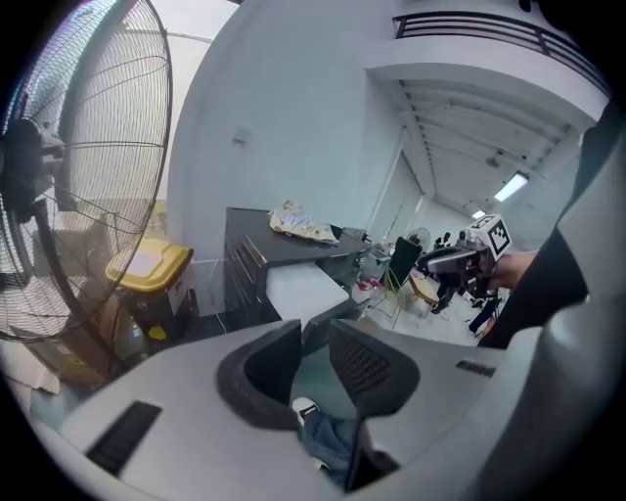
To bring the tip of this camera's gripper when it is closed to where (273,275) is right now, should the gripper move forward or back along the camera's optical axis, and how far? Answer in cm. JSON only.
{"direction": "forward", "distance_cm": 26.4}

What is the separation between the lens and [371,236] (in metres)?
3.050

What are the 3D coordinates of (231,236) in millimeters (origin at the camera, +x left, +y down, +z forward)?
(351, -59, 586)

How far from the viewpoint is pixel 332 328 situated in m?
0.098

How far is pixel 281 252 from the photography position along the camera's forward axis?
0.414m

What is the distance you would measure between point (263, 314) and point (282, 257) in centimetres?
19.4

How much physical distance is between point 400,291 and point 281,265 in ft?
10.155

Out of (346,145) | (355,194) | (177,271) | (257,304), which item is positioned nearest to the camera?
(257,304)

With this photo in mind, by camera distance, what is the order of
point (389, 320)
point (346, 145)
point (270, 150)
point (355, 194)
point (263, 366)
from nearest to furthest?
1. point (263, 366)
2. point (270, 150)
3. point (346, 145)
4. point (355, 194)
5. point (389, 320)

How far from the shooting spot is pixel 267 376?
0.073 m

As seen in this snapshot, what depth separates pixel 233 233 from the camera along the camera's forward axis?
1.826 ft

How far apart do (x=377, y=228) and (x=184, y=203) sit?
319.2 cm

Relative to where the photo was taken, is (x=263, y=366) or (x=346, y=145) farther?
(x=346, y=145)

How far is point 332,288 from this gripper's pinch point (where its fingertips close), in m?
0.315

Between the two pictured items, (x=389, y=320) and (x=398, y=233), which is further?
(x=398, y=233)

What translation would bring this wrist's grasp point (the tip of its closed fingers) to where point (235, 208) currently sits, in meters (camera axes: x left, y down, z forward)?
(0.387, -0.254, 0.548)

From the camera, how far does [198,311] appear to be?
868mm

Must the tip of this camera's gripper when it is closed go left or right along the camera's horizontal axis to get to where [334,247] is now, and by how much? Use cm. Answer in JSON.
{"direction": "right", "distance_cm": 7.8}

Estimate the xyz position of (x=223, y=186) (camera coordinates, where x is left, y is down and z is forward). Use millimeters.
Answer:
(546, -390, 781)

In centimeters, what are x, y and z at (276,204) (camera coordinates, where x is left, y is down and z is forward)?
(27.9, -34.4, 108.2)

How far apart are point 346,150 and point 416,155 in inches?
88.53

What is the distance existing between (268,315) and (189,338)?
835 mm

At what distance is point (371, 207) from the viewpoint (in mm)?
2059

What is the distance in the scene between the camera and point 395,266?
8.685 ft

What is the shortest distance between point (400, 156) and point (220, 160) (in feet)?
9.476

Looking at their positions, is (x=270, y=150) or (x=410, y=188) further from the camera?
(x=410, y=188)

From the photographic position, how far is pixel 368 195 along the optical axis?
6.057 ft
